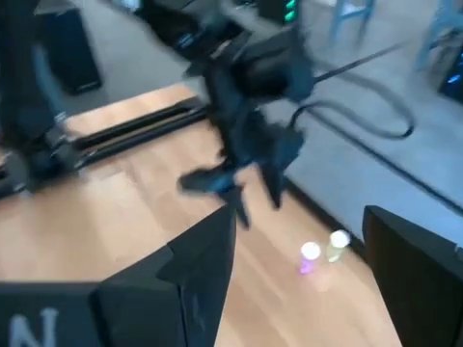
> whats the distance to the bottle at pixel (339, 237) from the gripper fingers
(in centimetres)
approximately 42.3 centimetres
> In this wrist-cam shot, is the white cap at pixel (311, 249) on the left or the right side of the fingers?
right
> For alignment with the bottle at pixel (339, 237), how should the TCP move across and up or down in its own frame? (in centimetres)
right by 10.9 centimetres / down by 22.5 centimetres
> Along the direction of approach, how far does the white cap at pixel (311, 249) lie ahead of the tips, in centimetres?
approximately 31.9 centimetres
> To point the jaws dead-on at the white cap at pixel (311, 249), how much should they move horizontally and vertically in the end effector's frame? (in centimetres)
right by 6.1 centimetres / down by 23.2 centimetres
